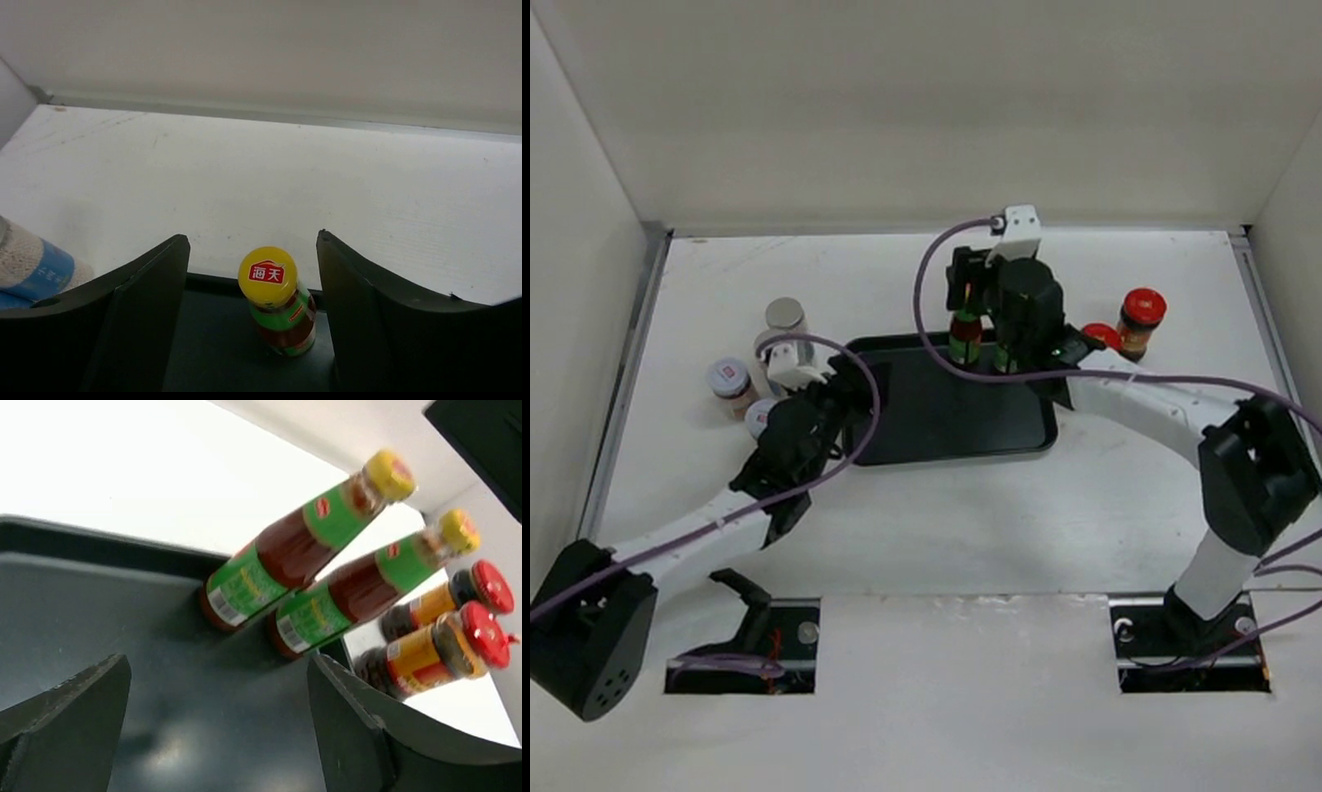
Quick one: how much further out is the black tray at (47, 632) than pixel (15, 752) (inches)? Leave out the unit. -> 8.3
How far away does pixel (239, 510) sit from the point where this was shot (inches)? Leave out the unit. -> 19.0
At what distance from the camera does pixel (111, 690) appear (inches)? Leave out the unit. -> 5.0
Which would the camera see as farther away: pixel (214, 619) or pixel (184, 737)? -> pixel (214, 619)
